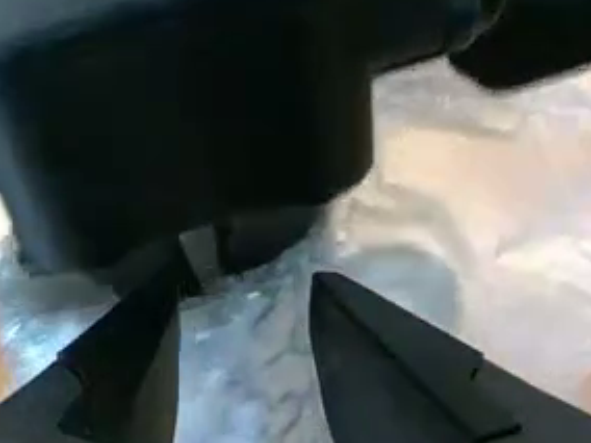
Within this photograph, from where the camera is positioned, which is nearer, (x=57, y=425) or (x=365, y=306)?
(x=57, y=425)

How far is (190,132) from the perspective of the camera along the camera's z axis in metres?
0.071

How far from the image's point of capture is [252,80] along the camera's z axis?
0.071 meters

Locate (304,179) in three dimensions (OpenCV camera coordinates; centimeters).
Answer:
(0.1, -0.5, 7.9)

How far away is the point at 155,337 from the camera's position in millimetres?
80

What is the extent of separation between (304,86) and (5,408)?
0.146 ft

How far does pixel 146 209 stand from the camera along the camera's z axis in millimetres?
74

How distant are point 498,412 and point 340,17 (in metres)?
0.042

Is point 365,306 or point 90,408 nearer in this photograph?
point 90,408

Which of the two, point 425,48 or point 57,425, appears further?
point 425,48

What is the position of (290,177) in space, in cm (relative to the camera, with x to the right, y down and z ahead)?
(-0.1, -0.5, 7.8)

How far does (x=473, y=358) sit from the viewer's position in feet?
0.262

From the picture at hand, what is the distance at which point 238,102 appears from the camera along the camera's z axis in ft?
0.234

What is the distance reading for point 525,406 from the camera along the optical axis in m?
0.069

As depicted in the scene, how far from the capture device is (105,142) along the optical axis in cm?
6.8

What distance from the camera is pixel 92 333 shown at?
78mm

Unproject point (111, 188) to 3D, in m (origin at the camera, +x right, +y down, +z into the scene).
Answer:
(-0.020, -0.004, 0.071)

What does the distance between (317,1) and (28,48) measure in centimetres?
3.0

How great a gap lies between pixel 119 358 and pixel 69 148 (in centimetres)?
2.4
